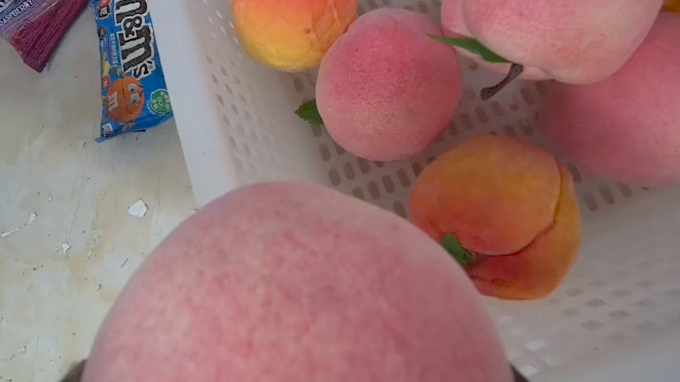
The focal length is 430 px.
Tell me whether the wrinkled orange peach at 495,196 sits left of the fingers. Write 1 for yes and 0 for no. 0
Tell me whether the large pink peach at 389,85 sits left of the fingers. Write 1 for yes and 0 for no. 0
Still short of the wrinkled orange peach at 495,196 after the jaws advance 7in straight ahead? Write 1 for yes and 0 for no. 0
